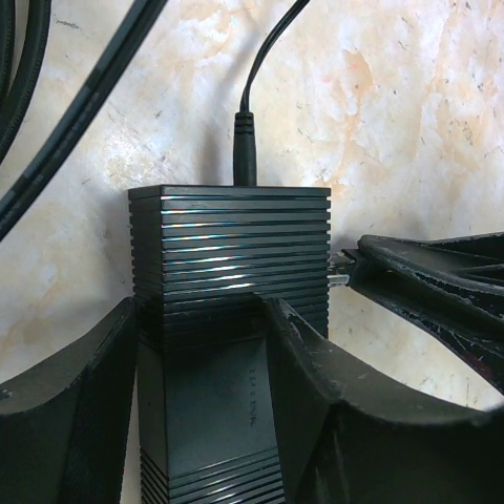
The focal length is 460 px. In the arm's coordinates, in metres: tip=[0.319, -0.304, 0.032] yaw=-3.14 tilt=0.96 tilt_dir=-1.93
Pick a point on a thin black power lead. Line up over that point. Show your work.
Thin black power lead: at (244, 120)
Spot straight below the gripper: (203, 310)
Offset right in the image ≈ 0.015 m
Offset up in the image ≈ 0.065 m
Image right, in the arm's axes = (cos(yaw), sin(yaw)) = (cos(-3.14), sin(-3.14)) = (-1.000, -0.002)
Image up, in the arm's axes = (-sin(yaw), cos(yaw)) = (0.002, -1.000)
Move = offset right × image right + offset up × image up = 0.015 × (-1.000, -0.002) + 0.065 × (0.002, -1.000) = (-0.015, -0.065) m
New position = tip + move = (0.319, -0.304) + (-0.015, -0.065) = (0.304, -0.369) m
Length of the move = √((-0.015)² + (-0.065)²) = 0.067 m
Lined up already (within 0.02 m)? 0.067 ≥ 0.02, so no
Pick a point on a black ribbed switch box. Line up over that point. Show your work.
Black ribbed switch box: at (228, 242)
Spot straight below the gripper: (203, 310)
Offset right in the image ≈ 0.003 m
Offset up in the image ≈ 0.023 m
Image right, in the arm's axes = (cos(yaw), sin(yaw)) = (cos(-3.14), sin(-3.14)) = (-1.000, -0.002)
Image up, in the arm's axes = (-sin(yaw), cos(yaw)) = (0.002, -1.000)
Move = offset right × image right + offset up × image up = 0.003 × (-1.000, -0.002) + 0.023 × (0.002, -1.000) = (-0.003, -0.023) m
New position = tip + move = (0.319, -0.304) + (-0.003, -0.023) = (0.316, -0.327) m
Length of the move = √((-0.003)² + (-0.023)²) = 0.023 m
Lined up already (within 0.02 m)? 0.023 ≥ 0.02, so no
